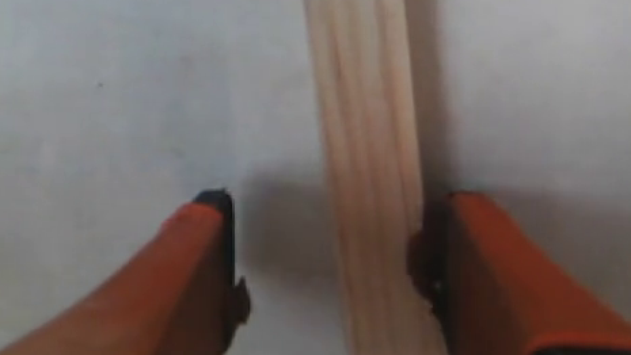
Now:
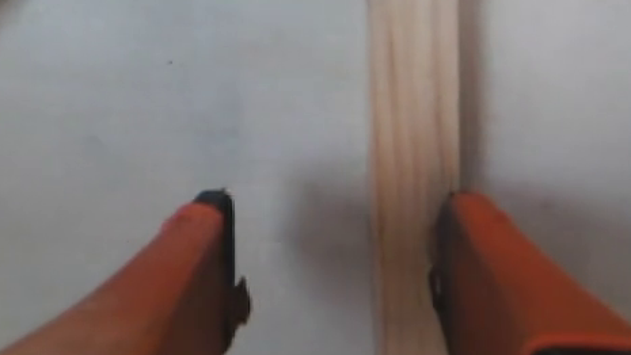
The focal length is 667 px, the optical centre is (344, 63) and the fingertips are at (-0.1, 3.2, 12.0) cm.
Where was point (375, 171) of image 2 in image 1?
[331, 178]
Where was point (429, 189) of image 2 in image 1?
[390, 192]
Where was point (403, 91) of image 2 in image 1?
[354, 100]
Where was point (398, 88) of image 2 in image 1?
[348, 97]
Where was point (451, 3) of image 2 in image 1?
[393, 8]
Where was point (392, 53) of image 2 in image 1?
[339, 62]
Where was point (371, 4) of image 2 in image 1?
[310, 13]
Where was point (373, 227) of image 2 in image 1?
[334, 234]
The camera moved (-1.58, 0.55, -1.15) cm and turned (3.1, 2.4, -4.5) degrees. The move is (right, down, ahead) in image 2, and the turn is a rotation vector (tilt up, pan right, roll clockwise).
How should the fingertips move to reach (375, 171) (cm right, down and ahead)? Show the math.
Same point in image 1: (331, 178)
Lens distortion: small
With the camera's turn undone = (331, 178) rotated by (-3.1, -2.4, 4.5) degrees = (292, 213)
Disparity in x = 292 - 375 = -83 px
Pixels from centre = 292 - 344 = -52 px
Depth = (focal length * move right - pixels from centre * move ahead) / disparity = (667 * (-1.58) - (-52) * (-1.15)) / (-83) = (-1053.86 - 59.8) / (-83) = -1113.66 / (-83) = 13.4 cm
Right of the camera = (x - centre x) * depth / focal length = (375 - 344) * 13.4 / 667 = 0.6 cm
Down from the camera = (y - centre y) * depth / focal length = (171 - 63) * 13.4 / 667 = 2.2 cm
From the fingertips = (right, down, depth) - fingertips = (0.6, 2.2, 13.4) - (-0.1, 3.2, 12.0) = (0.7, -1.0, 1.4) cm
Would closing now pinch that exact spot? no
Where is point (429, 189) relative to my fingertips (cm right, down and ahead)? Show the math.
Same point in image 1: (390, 192)
Lens distortion: small
With the camera's turn undone = (390, 192) rotated by (-3.1, -2.4, 4.5) degrees = (351, 232)
Disparity in x = 351 - 429 = -78 px
Pixels from centre = 351 - 344 = 7 px
Depth = (focal length * move right - pixels from centre * move ahead) / disparity = (667 * (-1.58) - 7 * (-1.15)) / (-78) = (-1053.86 - (-8.05)) / (-78) = -1045.81 / (-78) = 13.4 cm
Right of the camera = (x - centre x) * depth / focal length = (429 - 344) * 13.4 / 667 = 1.7 cm
Down from the camera = (y - centre y) * depth / focal length = (189 - 63) * 13.4 / 667 = 2.5 cm
From the fingertips = (right, down, depth) - fingertips = (1.7, 2.5, 13.4) - (-0.1, 3.2, 12.0) = (1.8, -0.7, 1.4) cm
Would closing now pinch that exact spot? maybe
